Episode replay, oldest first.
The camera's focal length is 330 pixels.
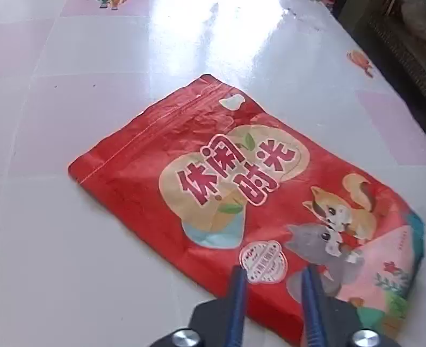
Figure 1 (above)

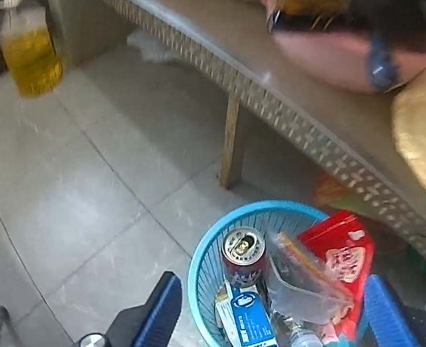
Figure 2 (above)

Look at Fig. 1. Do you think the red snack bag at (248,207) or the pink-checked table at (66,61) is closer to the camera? the red snack bag
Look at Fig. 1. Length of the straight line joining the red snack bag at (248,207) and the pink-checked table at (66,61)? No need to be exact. 193 millimetres
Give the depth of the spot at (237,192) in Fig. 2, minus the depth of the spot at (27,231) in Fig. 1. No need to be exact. 577 millimetres
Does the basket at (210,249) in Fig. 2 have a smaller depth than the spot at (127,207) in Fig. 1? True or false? false
